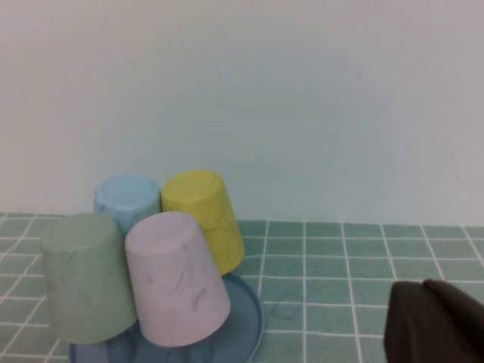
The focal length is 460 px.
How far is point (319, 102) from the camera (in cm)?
50.7
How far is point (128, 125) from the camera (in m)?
0.556
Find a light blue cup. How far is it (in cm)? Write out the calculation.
Pixel: (128, 198)
Opposite edges: (107, 214), (153, 181)
Span in pixels = √((153 - 107)² + (214 - 181)²) = 57 px
Actual span ≈ 5.1 cm
Distance = focal length · actual span / span in pixels = 460 · 5.1 / 57 = 41.2 cm
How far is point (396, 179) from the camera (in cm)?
54.0
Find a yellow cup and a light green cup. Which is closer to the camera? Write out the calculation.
Yellow cup: at (195, 193), depth ≈ 38.5 cm
Light green cup: at (89, 294), depth ≈ 34.1 cm
Comparison: 34.1 < 38.5
Answer: light green cup
